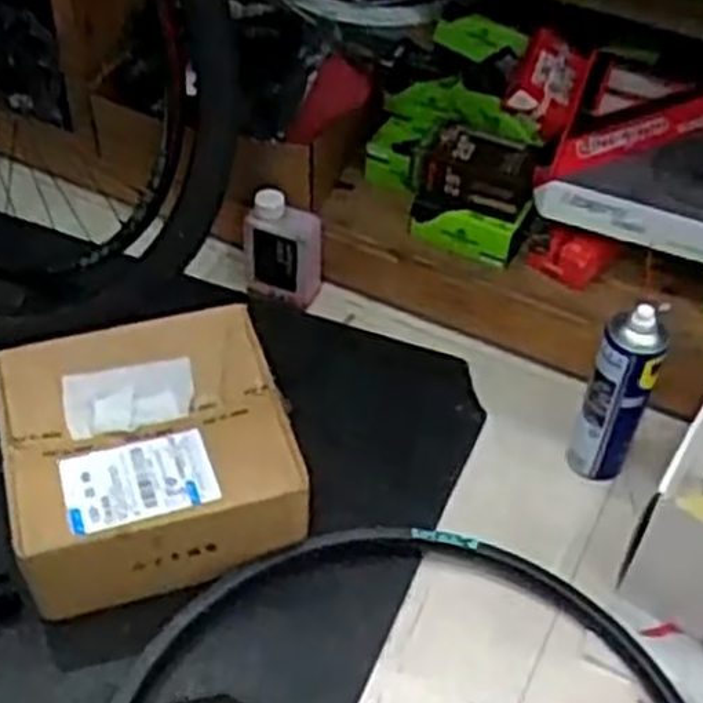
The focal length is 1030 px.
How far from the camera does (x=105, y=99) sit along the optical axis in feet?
4.137

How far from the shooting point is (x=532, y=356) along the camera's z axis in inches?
51.16

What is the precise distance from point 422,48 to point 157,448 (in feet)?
2.164

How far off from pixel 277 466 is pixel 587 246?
476mm

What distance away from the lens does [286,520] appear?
1023 mm

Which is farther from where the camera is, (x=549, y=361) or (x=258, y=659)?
(x=549, y=361)

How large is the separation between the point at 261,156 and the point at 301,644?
57.4cm

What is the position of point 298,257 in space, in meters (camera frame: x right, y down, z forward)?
(-0.066, -0.118, 1.282)

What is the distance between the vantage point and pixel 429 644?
3.342ft

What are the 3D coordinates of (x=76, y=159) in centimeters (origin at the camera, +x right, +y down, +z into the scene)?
(-36.1, -25.2, 135.3)

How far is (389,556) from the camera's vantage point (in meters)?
1.065

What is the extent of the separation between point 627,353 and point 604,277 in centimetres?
22.8

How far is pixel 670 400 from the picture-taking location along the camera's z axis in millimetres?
1239

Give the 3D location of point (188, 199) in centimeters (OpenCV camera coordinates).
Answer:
(-20.3, -19.0, 128.2)

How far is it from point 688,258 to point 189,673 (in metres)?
0.732

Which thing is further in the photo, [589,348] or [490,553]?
[589,348]

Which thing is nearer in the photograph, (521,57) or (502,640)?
(502,640)

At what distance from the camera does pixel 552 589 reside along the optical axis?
1060mm

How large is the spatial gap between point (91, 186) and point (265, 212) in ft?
0.848

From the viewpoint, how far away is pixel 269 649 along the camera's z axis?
101.2cm

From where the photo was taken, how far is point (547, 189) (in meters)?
1.204
